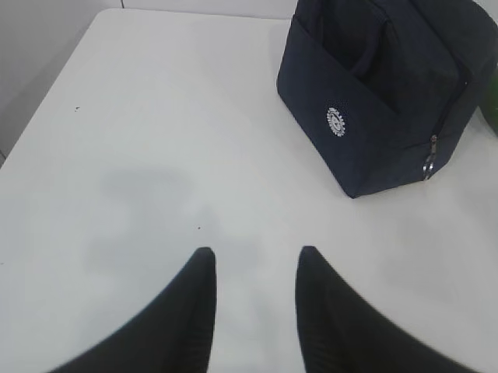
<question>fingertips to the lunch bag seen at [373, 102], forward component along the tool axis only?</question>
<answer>21.3 centimetres</answer>
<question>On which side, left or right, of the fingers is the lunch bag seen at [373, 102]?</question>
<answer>Right</answer>
